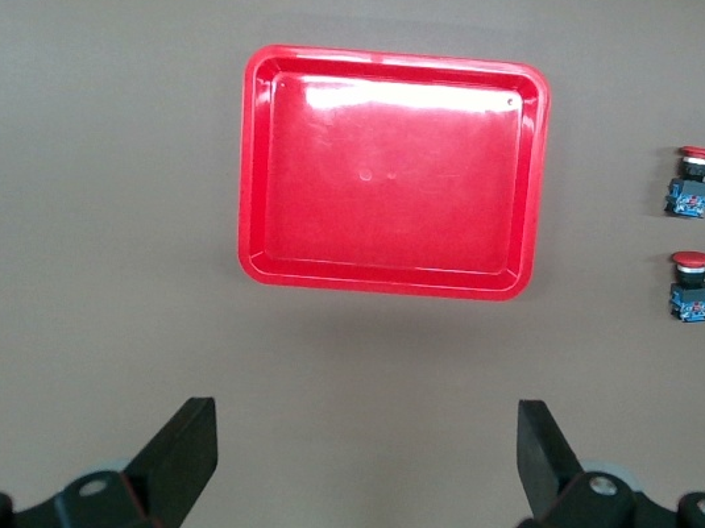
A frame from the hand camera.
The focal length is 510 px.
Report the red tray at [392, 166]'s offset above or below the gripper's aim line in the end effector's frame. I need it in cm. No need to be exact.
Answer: 8 centimeters up.
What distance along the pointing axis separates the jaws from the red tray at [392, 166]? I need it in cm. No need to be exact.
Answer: About 43 centimeters.
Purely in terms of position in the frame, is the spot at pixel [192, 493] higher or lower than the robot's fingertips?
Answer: Lower.
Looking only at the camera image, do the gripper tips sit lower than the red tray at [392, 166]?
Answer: Yes.
